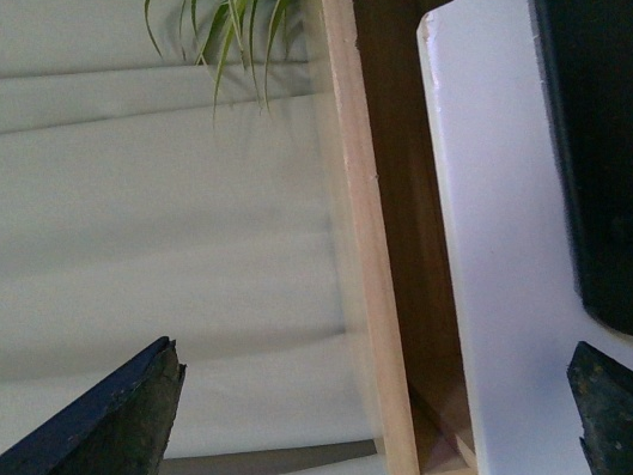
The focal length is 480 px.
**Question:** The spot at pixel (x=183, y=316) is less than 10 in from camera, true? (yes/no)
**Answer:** No

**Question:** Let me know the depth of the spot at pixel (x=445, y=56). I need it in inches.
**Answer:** I'd estimate 4.3 in.

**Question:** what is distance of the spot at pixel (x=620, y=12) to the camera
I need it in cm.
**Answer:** 9.6 cm.

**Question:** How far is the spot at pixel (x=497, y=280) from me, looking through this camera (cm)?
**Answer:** 10.5 cm from the camera.

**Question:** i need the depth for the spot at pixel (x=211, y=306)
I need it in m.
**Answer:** The camera is 0.455 m from the spot at pixel (x=211, y=306).

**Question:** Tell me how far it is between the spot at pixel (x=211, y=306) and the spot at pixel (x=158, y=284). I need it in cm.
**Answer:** They're about 5.5 cm apart.

